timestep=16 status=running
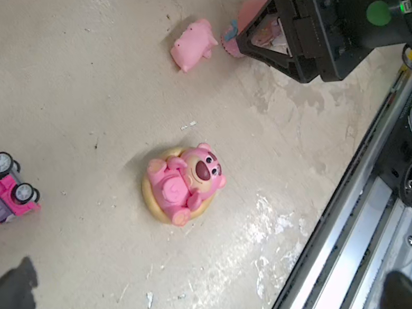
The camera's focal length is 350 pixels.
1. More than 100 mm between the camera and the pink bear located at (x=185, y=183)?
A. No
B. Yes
B
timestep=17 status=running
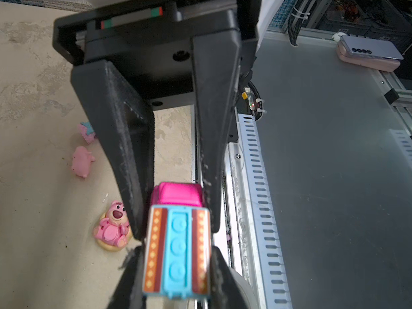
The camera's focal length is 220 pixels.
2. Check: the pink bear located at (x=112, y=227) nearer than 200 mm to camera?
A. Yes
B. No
B
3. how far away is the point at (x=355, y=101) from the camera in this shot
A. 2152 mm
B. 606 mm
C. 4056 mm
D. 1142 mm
B
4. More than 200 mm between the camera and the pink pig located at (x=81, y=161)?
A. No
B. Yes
B
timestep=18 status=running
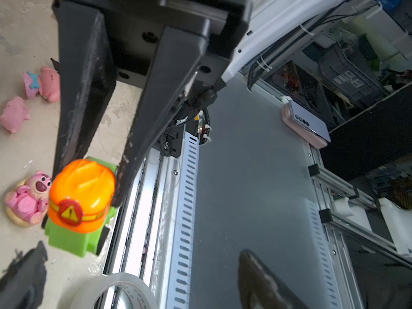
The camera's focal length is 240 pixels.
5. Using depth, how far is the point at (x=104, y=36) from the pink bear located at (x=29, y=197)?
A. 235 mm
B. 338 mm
A
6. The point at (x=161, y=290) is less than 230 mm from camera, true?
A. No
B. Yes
A
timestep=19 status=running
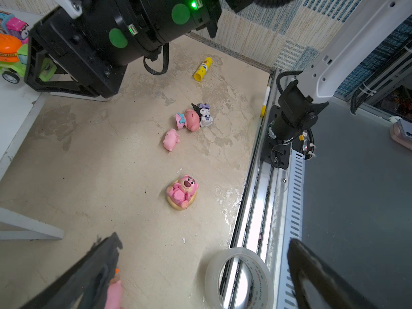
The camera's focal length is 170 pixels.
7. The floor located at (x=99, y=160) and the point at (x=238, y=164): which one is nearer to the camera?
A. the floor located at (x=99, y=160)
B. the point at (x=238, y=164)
A
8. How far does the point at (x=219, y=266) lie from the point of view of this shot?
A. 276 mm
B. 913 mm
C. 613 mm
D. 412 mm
A
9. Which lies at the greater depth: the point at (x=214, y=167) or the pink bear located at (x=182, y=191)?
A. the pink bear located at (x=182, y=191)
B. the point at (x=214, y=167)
B
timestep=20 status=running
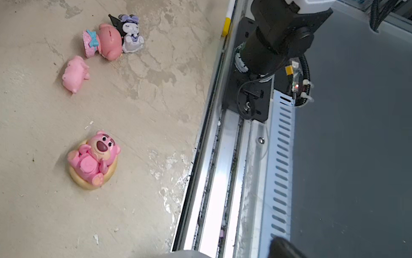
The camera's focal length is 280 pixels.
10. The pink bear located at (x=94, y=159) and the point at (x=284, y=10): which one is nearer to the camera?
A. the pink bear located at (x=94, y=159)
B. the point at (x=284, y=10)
A
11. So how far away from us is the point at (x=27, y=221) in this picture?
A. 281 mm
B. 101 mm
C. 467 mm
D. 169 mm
A
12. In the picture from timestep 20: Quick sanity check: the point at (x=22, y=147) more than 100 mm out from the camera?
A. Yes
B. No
A
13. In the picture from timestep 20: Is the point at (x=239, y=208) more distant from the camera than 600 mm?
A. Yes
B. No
B
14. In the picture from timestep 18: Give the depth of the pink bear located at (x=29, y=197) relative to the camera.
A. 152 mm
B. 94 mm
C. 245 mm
C
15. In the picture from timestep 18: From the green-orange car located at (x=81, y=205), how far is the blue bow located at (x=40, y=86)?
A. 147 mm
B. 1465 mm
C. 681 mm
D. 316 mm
D
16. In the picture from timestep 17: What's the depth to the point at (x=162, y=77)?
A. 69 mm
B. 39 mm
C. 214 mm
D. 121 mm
D
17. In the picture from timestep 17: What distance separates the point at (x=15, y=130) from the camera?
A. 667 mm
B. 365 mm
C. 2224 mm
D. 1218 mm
B
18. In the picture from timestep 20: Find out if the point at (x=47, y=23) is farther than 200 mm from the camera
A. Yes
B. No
A
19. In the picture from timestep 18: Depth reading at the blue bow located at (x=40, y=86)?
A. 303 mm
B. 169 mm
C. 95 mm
A
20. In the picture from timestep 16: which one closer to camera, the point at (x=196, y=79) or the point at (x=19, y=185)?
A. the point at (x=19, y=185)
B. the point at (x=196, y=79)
A
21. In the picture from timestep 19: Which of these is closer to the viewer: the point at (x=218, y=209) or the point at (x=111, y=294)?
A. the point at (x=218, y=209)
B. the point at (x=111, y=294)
B
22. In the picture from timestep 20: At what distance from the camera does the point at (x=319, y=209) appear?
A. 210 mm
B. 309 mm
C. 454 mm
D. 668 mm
C
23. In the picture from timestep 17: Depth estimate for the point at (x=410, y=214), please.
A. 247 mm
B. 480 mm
B
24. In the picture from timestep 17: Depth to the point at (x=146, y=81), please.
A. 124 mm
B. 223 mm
A
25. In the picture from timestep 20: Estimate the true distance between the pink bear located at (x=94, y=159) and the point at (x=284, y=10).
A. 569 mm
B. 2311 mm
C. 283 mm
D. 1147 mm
C
